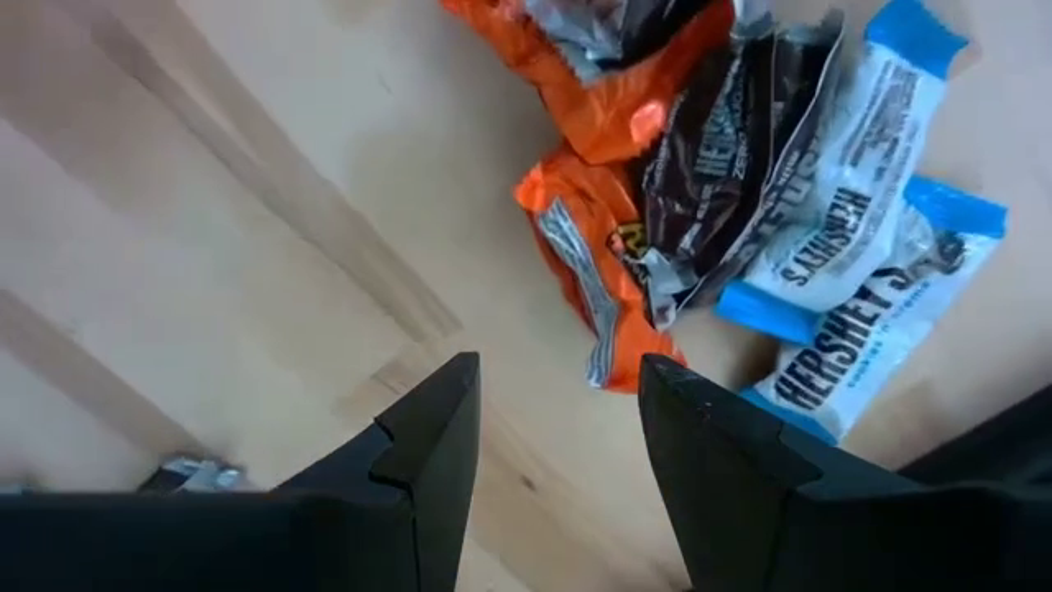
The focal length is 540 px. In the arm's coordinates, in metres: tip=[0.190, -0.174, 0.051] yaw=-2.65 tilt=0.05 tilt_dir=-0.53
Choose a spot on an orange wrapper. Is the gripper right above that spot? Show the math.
Orange wrapper: pixel (585, 270)
Where the gripper would land: (562, 295)
Offset right in the picture ≈ 0.005 m
Offset up in the picture ≈ 0.012 m
Picture right, in the arm's axes = (cos(yaw), sin(yaw)) = (cos(-2.65), sin(-2.65)) = (-0.882, -0.472)
Picture up, in the arm's axes = (-sin(yaw), cos(yaw)) = (0.472, -0.882)
Move = offset right × picture right + offset up × picture up = 0.005 × (-0.882, -0.472) + 0.012 × (0.472, -0.882) = (0.001, -0.013) m
Target = tip + move = (0.190, -0.174) + (0.001, -0.013) = (0.191, -0.187) m
Length of the move = √(0.001² + (-0.013)²) = 0.013 m
Lined up (within 0.02 m)? 0.013 < 0.02, so yes
